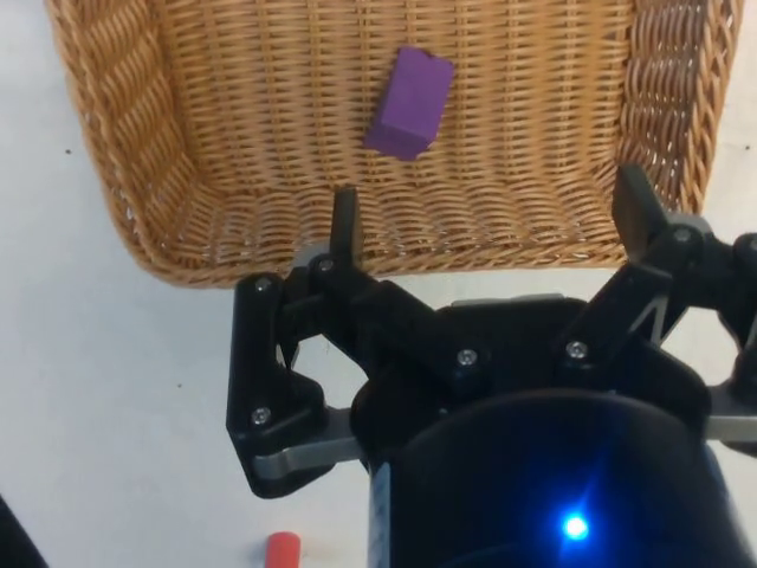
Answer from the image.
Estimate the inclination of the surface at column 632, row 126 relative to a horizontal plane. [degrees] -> approximately 53°
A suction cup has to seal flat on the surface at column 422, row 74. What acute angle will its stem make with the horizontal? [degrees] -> approximately 52°
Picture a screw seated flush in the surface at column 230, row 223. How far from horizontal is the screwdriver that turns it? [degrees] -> approximately 19°
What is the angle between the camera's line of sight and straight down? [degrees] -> approximately 36°
